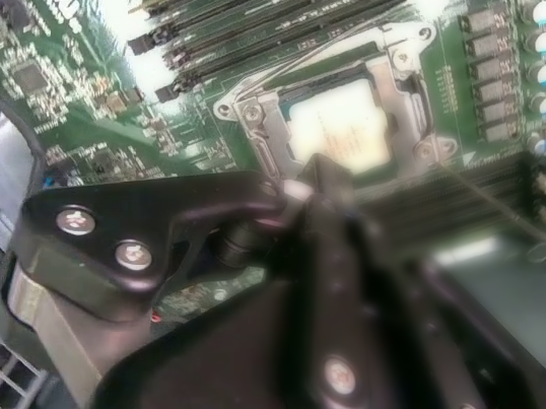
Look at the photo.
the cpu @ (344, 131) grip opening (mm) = 46
